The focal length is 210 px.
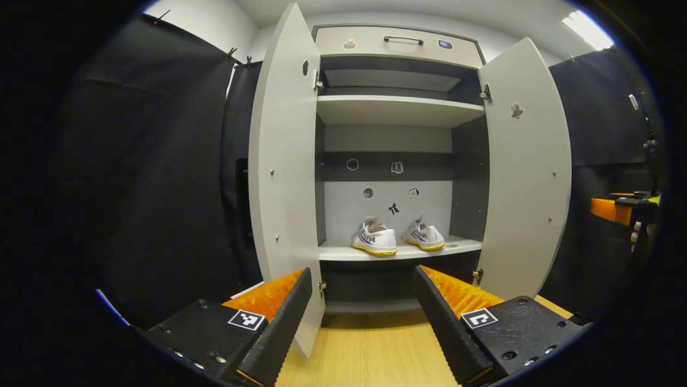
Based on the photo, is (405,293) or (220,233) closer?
(405,293)

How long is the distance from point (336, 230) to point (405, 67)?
67.9 cm

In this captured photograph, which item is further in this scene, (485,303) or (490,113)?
(490,113)

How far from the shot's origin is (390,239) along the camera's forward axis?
1.544 feet

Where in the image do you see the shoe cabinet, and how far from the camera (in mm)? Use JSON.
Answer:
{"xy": [401, 46], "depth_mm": 406}

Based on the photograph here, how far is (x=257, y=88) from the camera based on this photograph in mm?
200

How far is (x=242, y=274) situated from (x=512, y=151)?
1.30 m

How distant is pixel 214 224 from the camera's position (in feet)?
2.74

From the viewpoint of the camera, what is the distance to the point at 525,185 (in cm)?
30.3

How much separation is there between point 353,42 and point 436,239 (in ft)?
2.11

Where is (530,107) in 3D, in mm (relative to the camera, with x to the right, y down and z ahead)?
(382, -199, 248)

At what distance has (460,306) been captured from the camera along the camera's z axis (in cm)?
8.0

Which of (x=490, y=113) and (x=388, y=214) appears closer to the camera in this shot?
(x=490, y=113)

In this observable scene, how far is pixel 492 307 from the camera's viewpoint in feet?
0.21

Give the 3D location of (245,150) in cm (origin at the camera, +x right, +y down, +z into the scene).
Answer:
(-50.1, -23.5, 92.2)

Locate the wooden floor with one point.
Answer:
(369, 358)

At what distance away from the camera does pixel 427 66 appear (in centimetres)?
45.1

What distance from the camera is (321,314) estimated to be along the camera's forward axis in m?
0.45

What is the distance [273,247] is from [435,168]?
65.9cm
